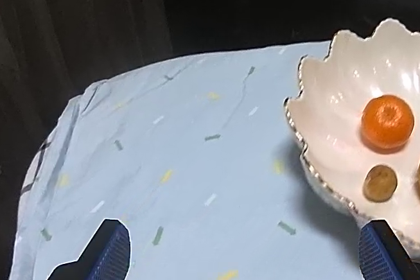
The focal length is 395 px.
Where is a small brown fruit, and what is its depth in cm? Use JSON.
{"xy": [379, 181], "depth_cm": 28.4}
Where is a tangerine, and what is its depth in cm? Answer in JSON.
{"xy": [387, 122], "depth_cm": 31.6}
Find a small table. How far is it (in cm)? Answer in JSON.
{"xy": [145, 175], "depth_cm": 33.5}
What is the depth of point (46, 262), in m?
0.264
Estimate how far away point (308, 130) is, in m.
0.304
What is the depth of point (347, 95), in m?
0.361
